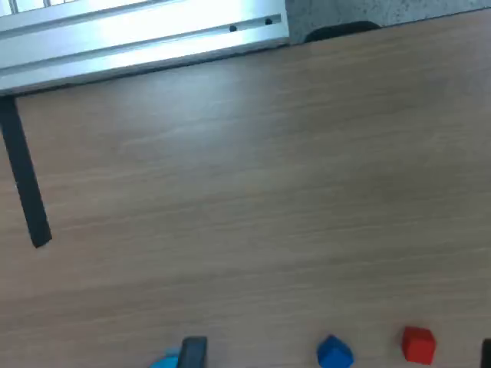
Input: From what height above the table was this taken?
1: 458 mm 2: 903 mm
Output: 1
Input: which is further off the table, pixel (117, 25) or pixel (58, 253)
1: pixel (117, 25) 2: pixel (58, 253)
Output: 1
